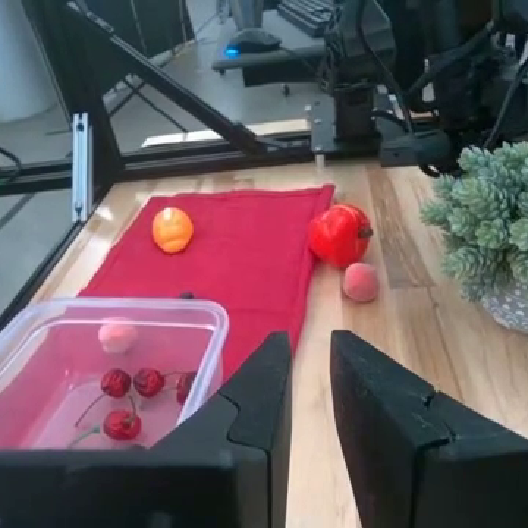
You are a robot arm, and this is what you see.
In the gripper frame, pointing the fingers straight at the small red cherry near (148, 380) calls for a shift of 98 mm to the left and 150 mm down.
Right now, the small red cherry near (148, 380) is 274 mm from the gripper tips.
